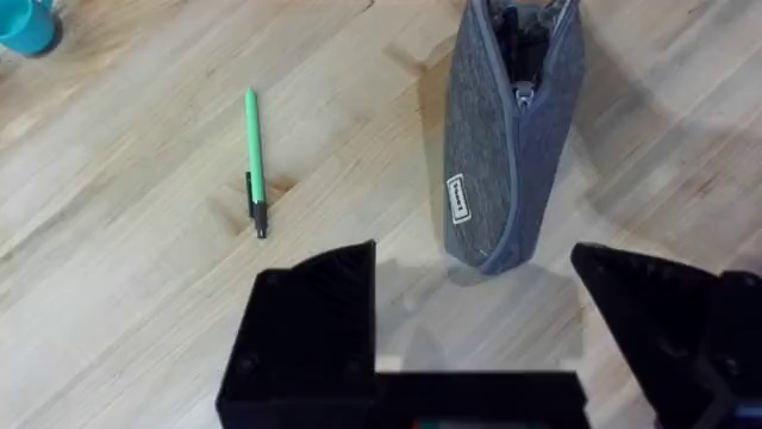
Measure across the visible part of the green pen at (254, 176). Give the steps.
Real span ~ 14.3 cm
Edge pixels: (246, 90), (260, 237)
Apparent span = sqrt((260 - 246)**2 + (237 - 90)**2) = 148 px
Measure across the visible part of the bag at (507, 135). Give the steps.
Real span ~ 9.6 cm
Edge pixels: (445, 131), (565, 139)
Apparent span = sqrt((565 - 445)**2 + (139 - 131)**2) = 120 px
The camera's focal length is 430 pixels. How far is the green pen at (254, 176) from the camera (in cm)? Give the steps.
Distance from the camera = focal length * real span / apparent span = 430 * 14.3 / 148 = 41.5 cm
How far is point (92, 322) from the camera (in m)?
0.389
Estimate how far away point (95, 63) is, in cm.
43.9
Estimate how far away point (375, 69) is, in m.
0.416
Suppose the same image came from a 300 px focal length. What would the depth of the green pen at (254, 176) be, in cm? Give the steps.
Distance from the camera = focal length * real span / apparent span = 300 * 14.3 / 148 = 29.0 cm
